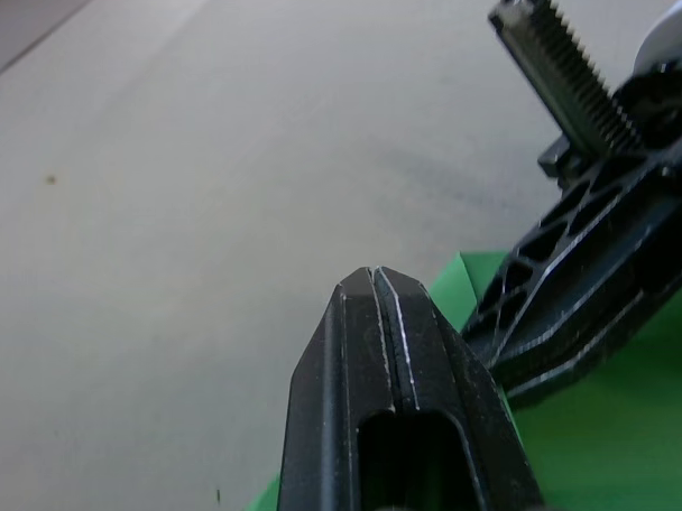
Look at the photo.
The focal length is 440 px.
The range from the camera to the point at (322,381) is 0.06 meters.
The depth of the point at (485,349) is 0.09 meters.
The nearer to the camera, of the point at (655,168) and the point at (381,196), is the point at (655,168).
